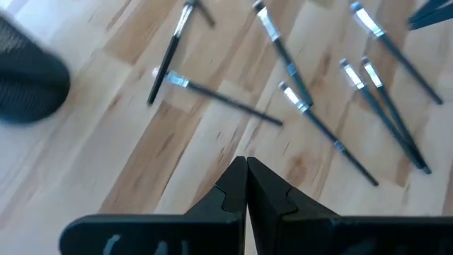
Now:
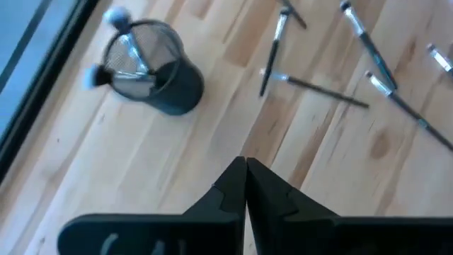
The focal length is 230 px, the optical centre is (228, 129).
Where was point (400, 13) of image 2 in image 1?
[315, 23]
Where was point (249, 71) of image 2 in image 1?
[138, 70]
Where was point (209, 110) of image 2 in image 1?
[75, 120]
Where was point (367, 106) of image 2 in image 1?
[281, 124]
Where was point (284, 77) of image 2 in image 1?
[184, 82]
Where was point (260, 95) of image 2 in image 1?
[150, 103]
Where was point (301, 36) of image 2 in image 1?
[207, 35]
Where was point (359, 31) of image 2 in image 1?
[274, 36]
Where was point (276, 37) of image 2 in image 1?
[176, 32]
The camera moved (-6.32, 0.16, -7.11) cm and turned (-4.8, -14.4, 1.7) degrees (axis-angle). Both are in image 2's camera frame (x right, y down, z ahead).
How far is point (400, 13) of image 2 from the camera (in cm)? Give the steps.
In image 1: (315, 23)
Lens distortion: small
With the camera's turn undone = (315, 23) rotated by (4.8, 14.4, -1.7) degrees = (392, -23)
Disparity in y = -23 - 13 = -36 px
Pixels from centre = -23 - 129 = -152 px
Depth = (focal length · move down - pixels from centre · move ahead) / disparity = (230 · 0.16 - (-152) · (-7.11)) / (-36) = (36.8 - 1080.72) / (-36) = -1043.92 / (-36) = 29.0 cm
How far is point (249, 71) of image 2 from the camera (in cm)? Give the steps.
In image 1: (138, 70)
Lens distortion: small
With the camera's turn undone = (138, 70) rotated by (4.8, 14.4, -1.7) degrees = (197, 55)
Disparity in x = 197 - 249 = -52 px
Pixels from centre = 197 - 228 = -31 px
Depth = (focal length · move right - pixels from centre · move ahead) / disparity = (230 · (-6.32) - (-31) · (-7.11)) / (-52) = (-1453.6 - 220.41) / (-52) = -1674.01 / (-52) = 32.2 cm
